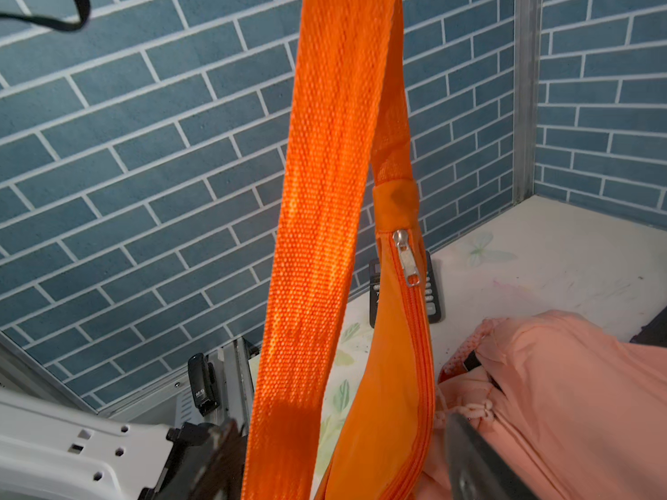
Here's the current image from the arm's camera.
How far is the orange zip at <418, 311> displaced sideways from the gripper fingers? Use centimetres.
right: 4.6 centimetres
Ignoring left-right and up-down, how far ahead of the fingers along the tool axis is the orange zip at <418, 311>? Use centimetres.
7.8 centimetres
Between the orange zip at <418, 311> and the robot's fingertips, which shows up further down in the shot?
the robot's fingertips
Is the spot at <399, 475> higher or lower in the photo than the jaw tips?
lower
